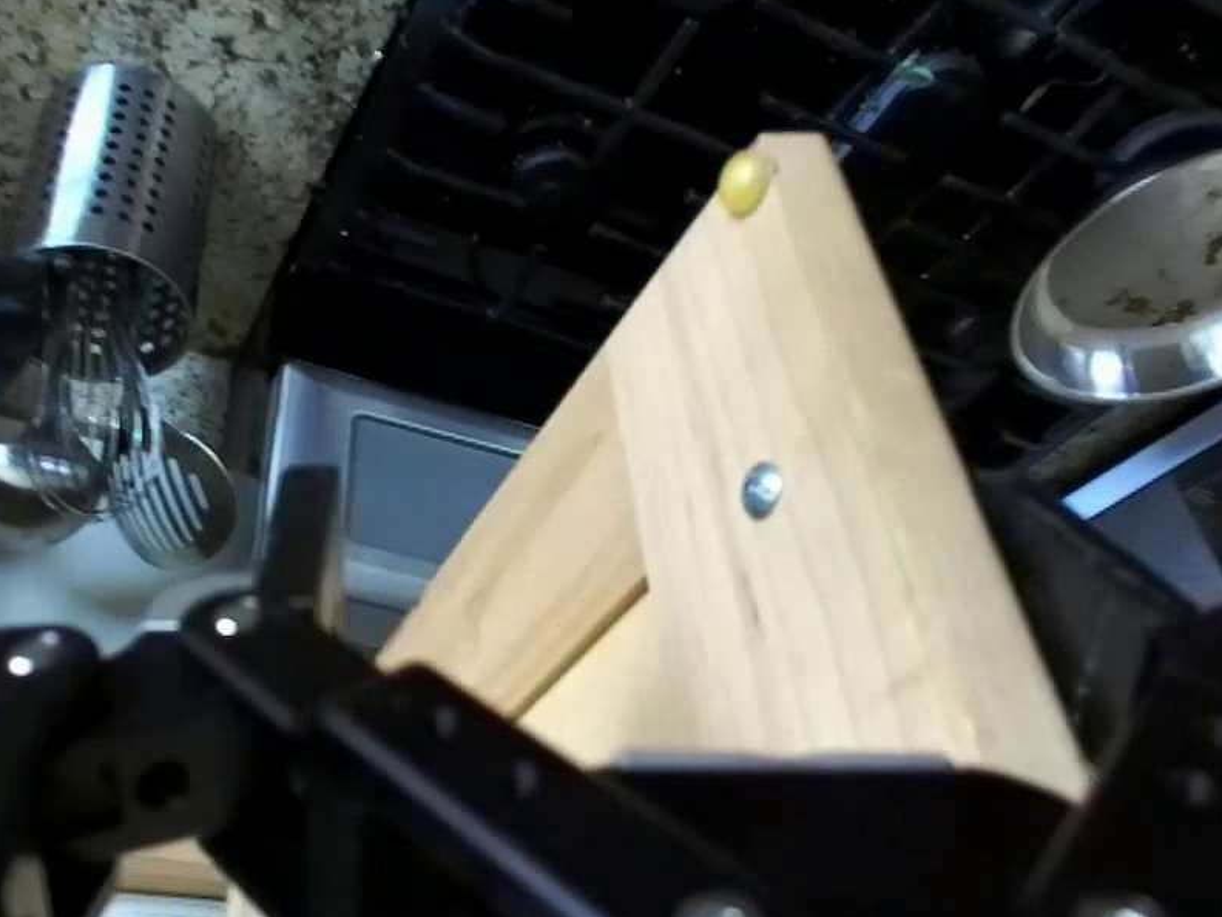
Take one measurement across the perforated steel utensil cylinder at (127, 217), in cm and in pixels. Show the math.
Actual size ≈ 10.8 cm
Opposite edges: (21, 203), (203, 228)
Apparent size = √((203 − 21)² + (228 − 203)²) = 184 px
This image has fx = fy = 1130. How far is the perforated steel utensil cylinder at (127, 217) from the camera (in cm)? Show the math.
Distance = focal length × actual size ÷ apparent size = 1130 × 10.8 ÷ 184 = 66.3 cm
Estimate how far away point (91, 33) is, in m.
0.731
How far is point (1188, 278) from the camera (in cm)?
89.3
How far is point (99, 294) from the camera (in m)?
0.687
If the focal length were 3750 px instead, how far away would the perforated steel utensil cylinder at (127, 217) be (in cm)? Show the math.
Distance = focal length × actual size ÷ apparent size = 3750 × 10.8 ÷ 184 = 220.1 cm
